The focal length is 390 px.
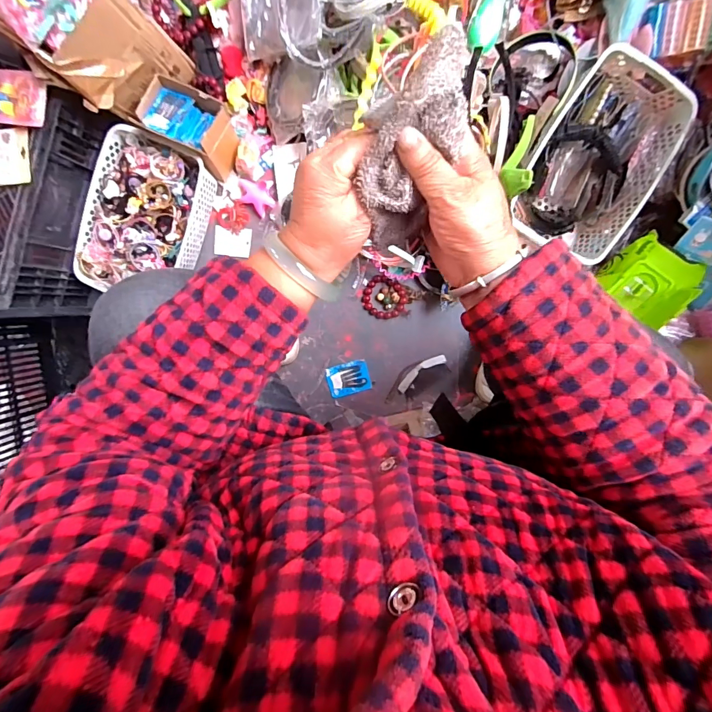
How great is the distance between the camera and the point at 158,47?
627 millimetres

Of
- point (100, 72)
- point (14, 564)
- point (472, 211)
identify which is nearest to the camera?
point (14, 564)

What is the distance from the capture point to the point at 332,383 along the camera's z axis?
2.709 ft

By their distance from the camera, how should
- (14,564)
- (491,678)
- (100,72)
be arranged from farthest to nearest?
(100,72) → (14,564) → (491,678)

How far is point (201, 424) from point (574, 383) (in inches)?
10.47

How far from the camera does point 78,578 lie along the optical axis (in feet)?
0.608

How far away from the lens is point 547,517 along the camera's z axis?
0.241 meters

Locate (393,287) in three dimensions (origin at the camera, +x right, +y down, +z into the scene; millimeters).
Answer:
(74, -134, 774)

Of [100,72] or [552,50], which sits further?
[552,50]

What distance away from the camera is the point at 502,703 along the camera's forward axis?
152 millimetres

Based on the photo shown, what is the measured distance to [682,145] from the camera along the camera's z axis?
0.652 m

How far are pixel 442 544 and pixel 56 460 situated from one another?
0.807 feet

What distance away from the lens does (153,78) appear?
66.9 centimetres

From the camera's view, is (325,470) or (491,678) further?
(325,470)

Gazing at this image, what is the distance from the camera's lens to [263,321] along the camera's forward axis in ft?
0.936

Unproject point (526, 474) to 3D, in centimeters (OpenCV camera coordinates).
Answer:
(12.7, 8.8, 29.2)

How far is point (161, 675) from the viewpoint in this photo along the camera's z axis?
0.152 m

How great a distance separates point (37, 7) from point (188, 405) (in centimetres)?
60.6

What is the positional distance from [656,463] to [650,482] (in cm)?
1.6

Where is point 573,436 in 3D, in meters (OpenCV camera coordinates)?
(0.152, 0.056, 0.274)

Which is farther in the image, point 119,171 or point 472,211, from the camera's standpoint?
point 119,171

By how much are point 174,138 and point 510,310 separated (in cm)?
67.7

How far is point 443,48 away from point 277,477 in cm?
28.2
